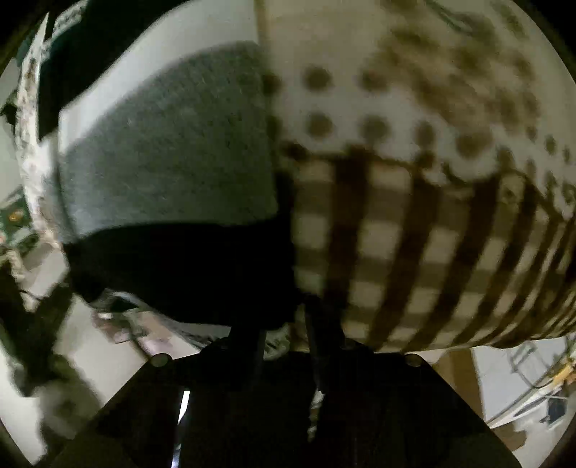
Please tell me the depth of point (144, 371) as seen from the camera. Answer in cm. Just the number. 5.8
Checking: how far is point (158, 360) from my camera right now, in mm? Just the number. 66
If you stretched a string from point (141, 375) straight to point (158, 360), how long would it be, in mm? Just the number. 11
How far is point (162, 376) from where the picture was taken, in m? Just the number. 0.059
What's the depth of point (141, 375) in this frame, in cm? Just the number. 5.6
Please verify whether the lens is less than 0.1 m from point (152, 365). yes
